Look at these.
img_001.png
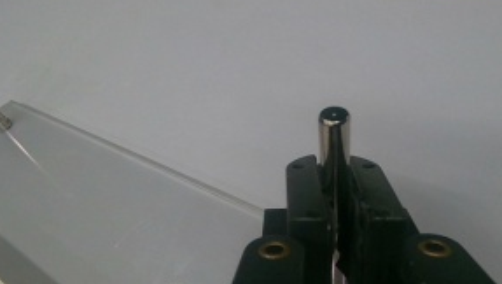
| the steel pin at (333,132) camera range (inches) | 3.1 |
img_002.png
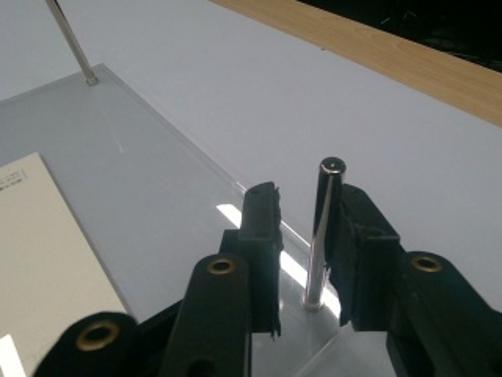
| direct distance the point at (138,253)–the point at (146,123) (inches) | 3.7 |
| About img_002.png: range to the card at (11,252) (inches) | 6.2 |
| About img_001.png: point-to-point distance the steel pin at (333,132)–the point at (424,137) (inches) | 2.9 |
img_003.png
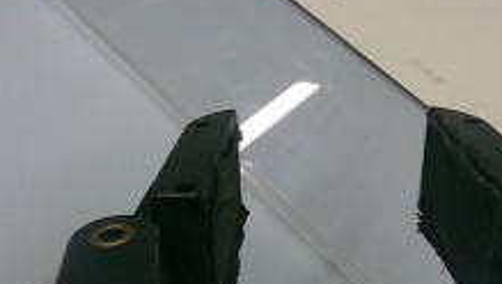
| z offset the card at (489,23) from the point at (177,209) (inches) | 5.4 |
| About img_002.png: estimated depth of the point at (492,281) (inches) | 5.0 |
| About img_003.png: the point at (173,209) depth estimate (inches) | 3.1 |
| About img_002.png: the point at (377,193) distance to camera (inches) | 6.4 |
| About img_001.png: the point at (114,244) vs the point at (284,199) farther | point at (114,244) |
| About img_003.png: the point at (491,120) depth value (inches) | 7.2 |
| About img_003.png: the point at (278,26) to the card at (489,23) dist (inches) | 3.8 |
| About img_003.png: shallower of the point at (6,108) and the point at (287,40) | point at (6,108) |
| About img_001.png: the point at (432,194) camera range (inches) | 4.8 |
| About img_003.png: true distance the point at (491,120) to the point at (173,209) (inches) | 5.9 |
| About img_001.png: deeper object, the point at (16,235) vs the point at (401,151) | point at (16,235) |
